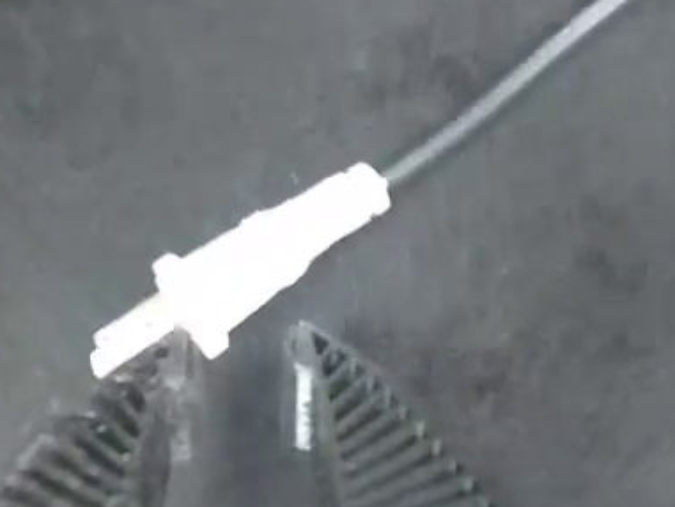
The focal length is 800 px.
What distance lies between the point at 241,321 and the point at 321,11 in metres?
0.05

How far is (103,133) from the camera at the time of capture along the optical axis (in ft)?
0.41

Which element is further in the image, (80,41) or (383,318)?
(383,318)

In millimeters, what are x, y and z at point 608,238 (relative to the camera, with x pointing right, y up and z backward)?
(48, 3, -148)

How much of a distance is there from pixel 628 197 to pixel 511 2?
4.1 centimetres

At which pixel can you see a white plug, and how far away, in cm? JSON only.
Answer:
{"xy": [250, 263], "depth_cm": 12.7}

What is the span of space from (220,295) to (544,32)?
6.8 cm

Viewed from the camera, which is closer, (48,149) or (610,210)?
(48,149)

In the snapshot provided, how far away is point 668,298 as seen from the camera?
0.15m

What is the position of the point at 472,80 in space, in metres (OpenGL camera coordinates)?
(0.022, 0.028, -0.135)

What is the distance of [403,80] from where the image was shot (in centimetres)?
13.2

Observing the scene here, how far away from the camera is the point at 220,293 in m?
0.12

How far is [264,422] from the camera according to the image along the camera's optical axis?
5.78 inches

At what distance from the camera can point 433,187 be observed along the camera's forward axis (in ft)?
0.46

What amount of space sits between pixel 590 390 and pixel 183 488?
7.9 centimetres

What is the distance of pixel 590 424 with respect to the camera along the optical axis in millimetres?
160

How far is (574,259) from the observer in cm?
14.8
